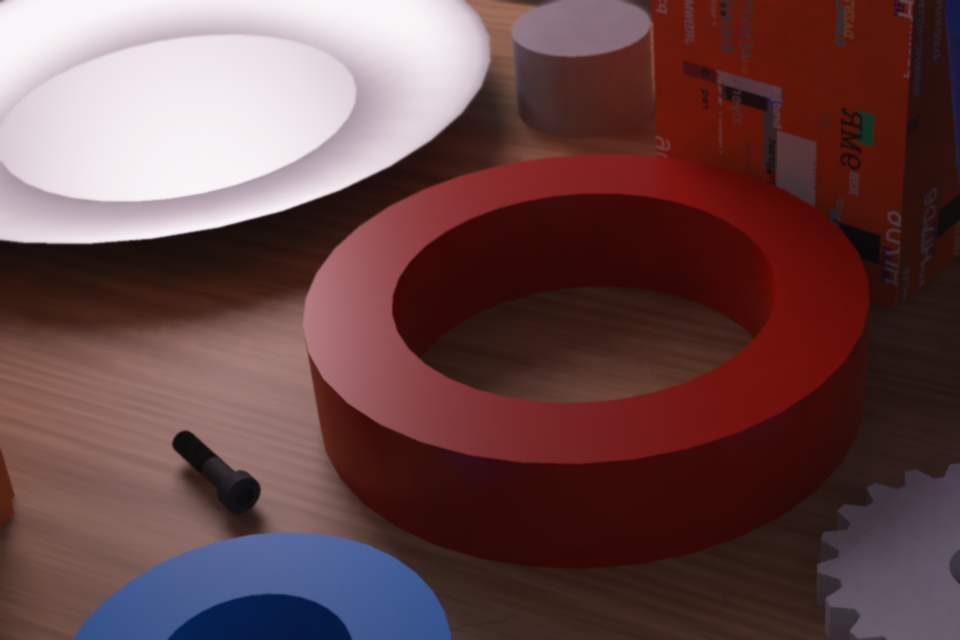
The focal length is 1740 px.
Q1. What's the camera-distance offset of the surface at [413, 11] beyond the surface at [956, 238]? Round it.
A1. 11 centimeters

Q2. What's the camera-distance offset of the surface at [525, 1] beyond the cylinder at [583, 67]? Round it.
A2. 198 centimeters

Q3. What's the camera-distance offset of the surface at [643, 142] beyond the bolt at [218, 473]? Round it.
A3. 11 centimeters

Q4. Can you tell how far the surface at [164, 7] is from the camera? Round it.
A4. 52 centimeters

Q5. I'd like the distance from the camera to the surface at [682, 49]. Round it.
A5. 38 centimeters

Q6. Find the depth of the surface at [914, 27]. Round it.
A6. 34 centimeters

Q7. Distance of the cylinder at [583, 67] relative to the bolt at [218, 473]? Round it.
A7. 16 centimeters

